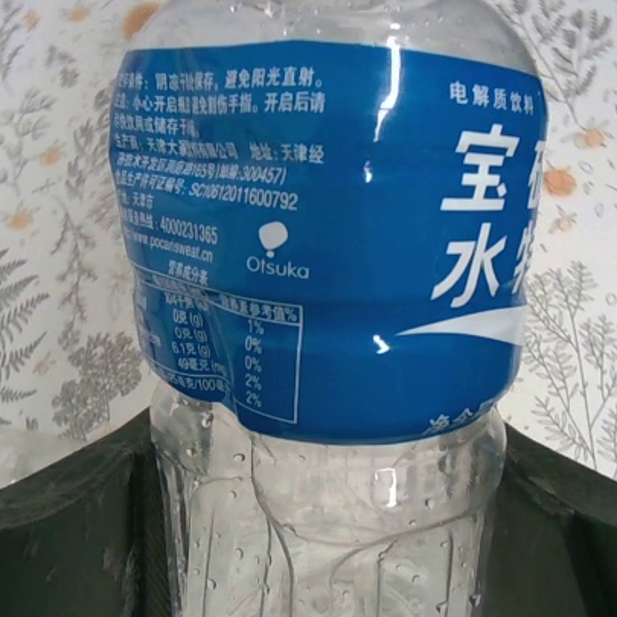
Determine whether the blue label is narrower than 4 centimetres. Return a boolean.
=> False
